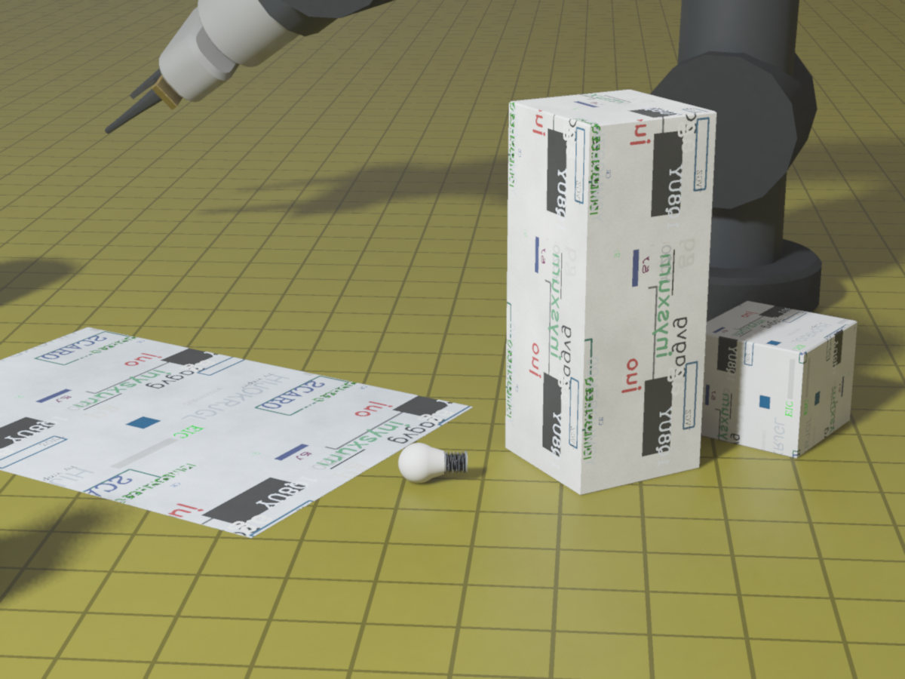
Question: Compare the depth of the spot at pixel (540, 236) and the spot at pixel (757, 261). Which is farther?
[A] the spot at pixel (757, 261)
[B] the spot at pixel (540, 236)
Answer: A

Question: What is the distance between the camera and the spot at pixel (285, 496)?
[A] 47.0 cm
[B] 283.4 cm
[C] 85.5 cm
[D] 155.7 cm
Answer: C

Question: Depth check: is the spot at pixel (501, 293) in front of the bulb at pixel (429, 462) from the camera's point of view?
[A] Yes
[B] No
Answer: B

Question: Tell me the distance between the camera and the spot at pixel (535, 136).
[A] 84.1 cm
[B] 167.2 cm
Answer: A

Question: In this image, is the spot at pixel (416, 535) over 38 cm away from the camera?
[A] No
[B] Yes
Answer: B

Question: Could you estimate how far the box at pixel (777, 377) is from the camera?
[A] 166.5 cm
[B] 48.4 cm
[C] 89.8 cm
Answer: C

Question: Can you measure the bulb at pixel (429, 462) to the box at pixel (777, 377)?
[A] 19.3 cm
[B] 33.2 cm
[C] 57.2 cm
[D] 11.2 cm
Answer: A

